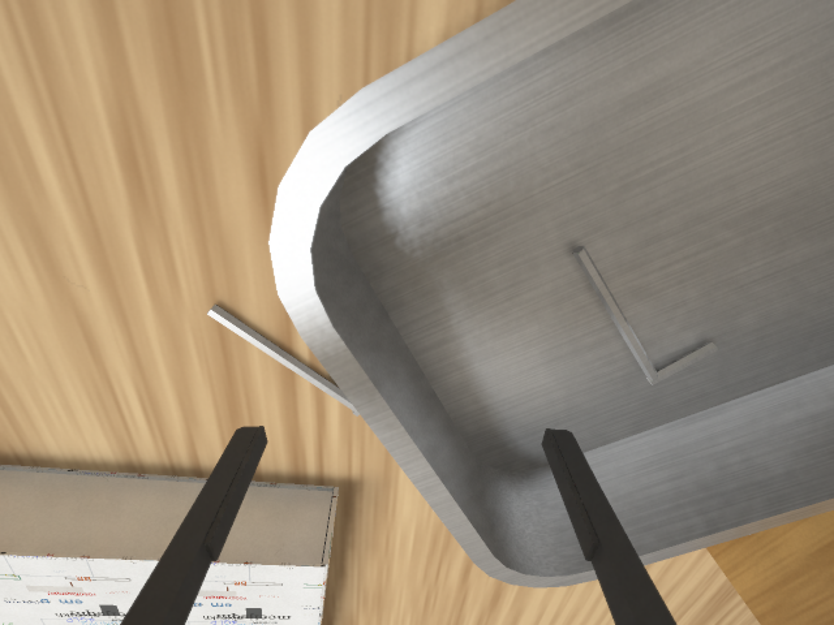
how far is the tray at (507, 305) off the gripper centerline, left or right, in inches?
Answer:
1.3 in to the right.
Which way, and how far, should the hand shift sideways to be centered on the hex key at (628, 331), in inches?
Answer:
3.0 in to the right.
Say how the jaws should travel, in their own frame, to arrive at point (64, 51). I need it in inches.
Answer:
3.1 in to the left, then 3.2 in up, then 1.7 in forward.
